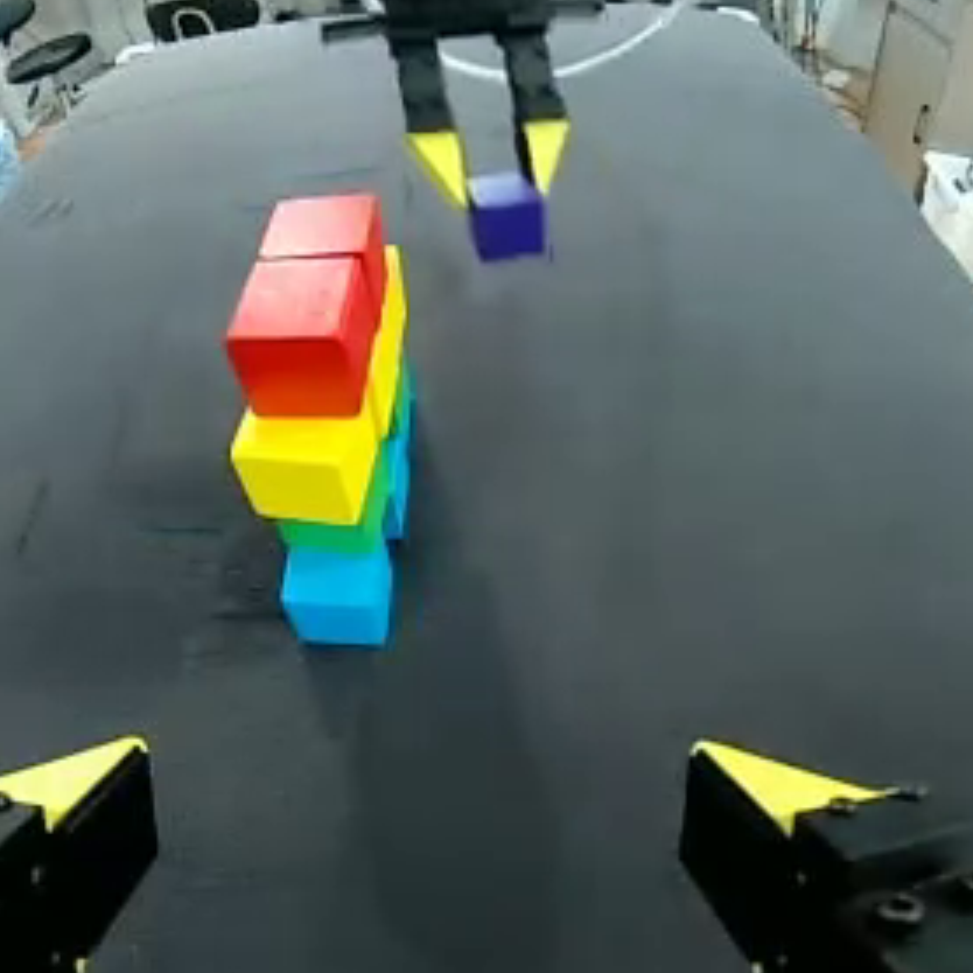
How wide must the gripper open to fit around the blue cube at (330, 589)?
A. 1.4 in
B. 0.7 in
A.
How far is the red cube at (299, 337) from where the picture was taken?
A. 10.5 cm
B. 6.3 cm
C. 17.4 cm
C.
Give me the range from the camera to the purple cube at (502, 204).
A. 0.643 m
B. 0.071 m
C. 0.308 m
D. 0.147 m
C.
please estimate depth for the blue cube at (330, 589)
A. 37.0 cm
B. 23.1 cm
B.
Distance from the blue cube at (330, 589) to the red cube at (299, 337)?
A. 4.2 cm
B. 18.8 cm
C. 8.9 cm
C.
